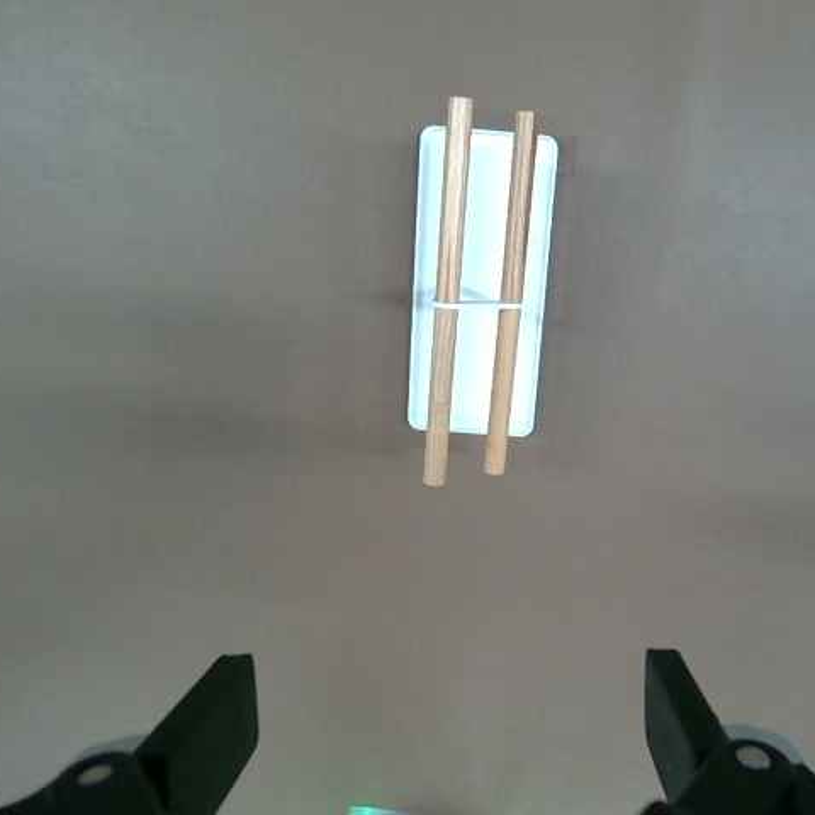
up-down alignment to the rack @ 479,364, tool frame (millimetres; use signs: + is down): -71
forward reach from the gripper tips to the rack @ 479,364 (millimetres): 345
